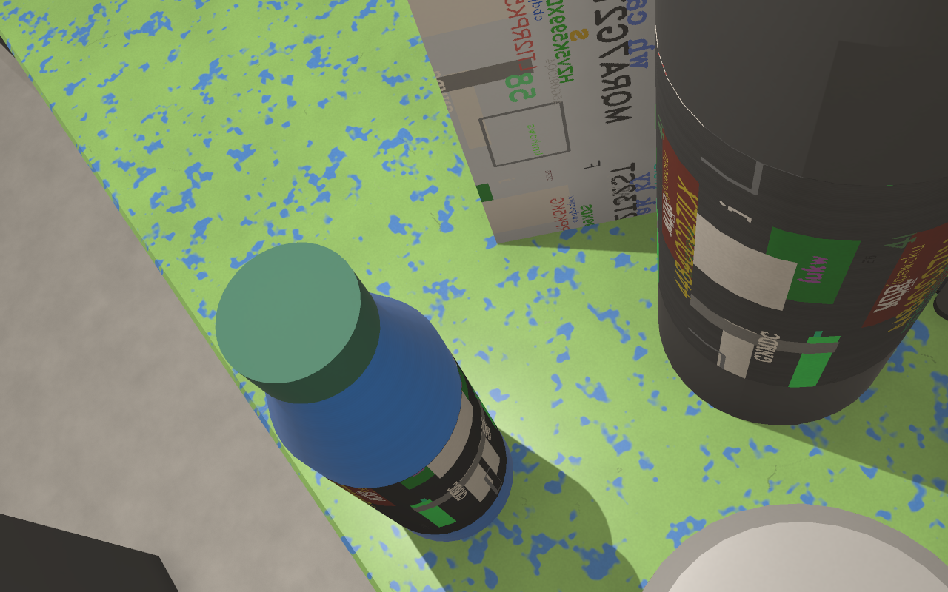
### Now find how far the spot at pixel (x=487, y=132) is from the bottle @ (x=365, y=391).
Around 4.4 inches, point to point.

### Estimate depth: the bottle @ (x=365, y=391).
Depth: 7.1 inches.

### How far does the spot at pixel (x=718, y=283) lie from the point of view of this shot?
8.1 inches from the camera.

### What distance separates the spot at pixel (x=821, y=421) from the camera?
11.0 inches, roughly.

